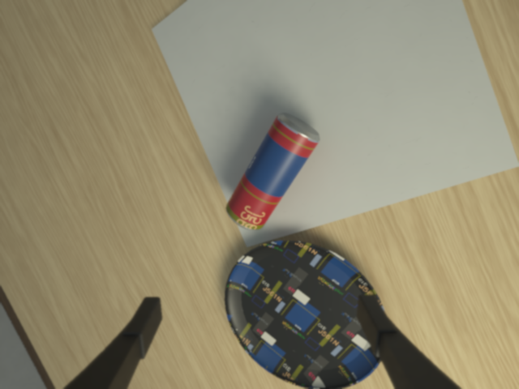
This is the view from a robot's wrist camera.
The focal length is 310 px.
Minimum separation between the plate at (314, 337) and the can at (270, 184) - 2.4 cm
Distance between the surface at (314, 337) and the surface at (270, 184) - 22.7 cm
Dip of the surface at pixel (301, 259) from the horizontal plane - 0°
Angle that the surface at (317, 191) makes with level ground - 0°
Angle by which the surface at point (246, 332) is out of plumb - 63°
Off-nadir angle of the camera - 26°
